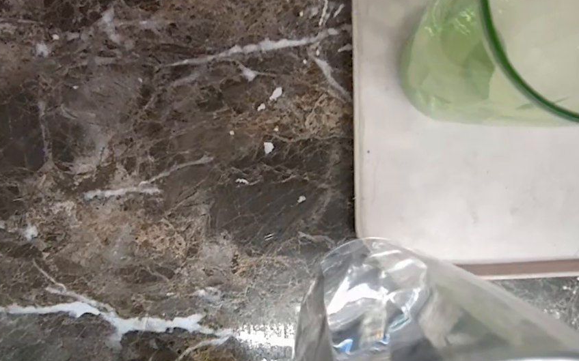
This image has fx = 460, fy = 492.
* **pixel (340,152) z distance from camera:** 287 millimetres
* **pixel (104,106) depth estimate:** 283 millimetres
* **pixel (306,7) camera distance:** 283 millimetres
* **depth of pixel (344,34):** 284 millimetres
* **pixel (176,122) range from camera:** 284 millimetres
